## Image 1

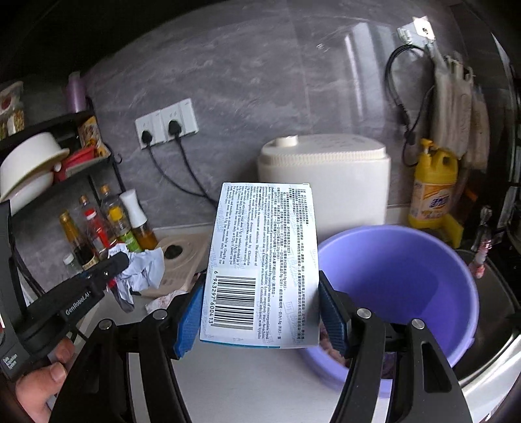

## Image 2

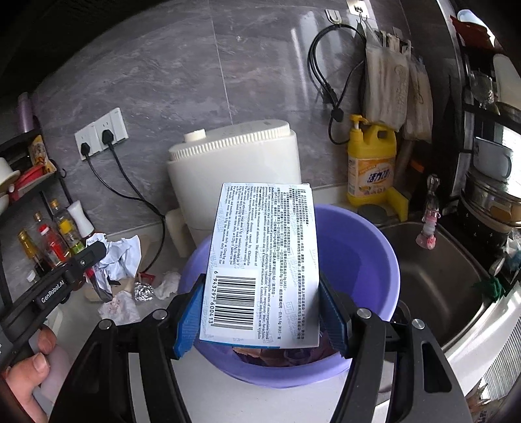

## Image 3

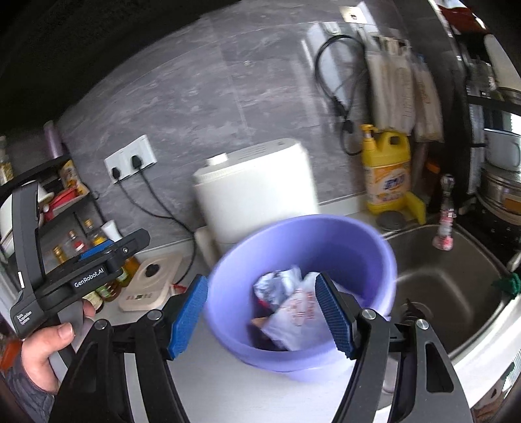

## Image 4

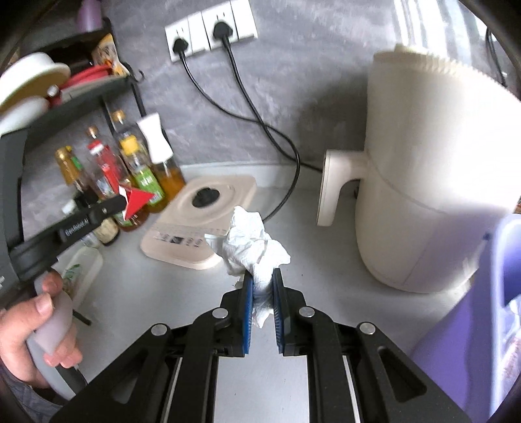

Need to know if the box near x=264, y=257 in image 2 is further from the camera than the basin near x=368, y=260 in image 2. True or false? False.
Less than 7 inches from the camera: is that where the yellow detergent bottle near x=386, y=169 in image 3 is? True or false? False.
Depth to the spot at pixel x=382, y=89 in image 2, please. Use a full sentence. The spot at pixel x=382, y=89 in image 2 lies at roughly 12.8 inches from the camera.
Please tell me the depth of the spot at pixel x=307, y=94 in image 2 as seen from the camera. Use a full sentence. The spot at pixel x=307, y=94 in image 2 is at a depth of 15.4 inches.
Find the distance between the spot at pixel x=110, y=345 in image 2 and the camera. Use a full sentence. The spot at pixel x=110, y=345 in image 2 is at a depth of 1.9 inches.
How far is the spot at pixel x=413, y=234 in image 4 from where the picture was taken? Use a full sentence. The distance between the lens and the spot at pixel x=413, y=234 in image 4 is 5.7 inches.
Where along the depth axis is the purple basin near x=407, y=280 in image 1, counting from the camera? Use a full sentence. The purple basin near x=407, y=280 in image 1 has a depth from the camera of 8.2 inches.
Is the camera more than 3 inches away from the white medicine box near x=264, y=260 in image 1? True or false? True.
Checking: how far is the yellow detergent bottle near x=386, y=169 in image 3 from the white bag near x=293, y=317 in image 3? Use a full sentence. distance from the yellow detergent bottle near x=386, y=169 in image 3 to the white bag near x=293, y=317 in image 3 is roughly 16.5 inches
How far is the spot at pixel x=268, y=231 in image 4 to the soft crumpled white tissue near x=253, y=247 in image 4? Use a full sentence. A string stretched from the spot at pixel x=268, y=231 in image 4 to the soft crumpled white tissue near x=253, y=247 in image 4 would measure 8.0 inches.
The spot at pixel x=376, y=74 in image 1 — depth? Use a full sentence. The estimated depth of the spot at pixel x=376, y=74 in image 1 from the camera is 12.1 inches.
